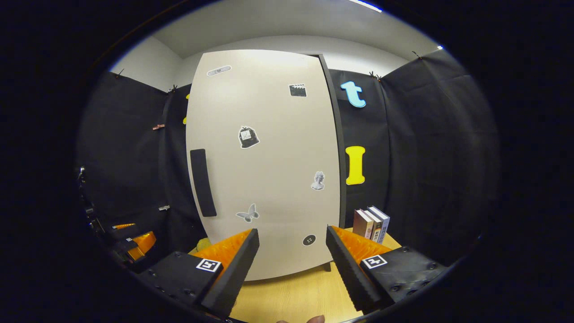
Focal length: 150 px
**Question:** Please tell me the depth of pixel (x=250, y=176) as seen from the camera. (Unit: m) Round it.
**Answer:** Pixel (x=250, y=176) sits about 0.28 m away.

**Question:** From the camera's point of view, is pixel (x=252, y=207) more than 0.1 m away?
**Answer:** yes

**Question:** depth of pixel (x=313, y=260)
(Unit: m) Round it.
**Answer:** Roughly 0.36 m from the viewpoint.

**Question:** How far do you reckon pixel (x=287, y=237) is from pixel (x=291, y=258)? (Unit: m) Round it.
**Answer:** It's about 0.10 m.

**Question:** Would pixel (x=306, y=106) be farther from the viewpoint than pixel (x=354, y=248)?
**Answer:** yes

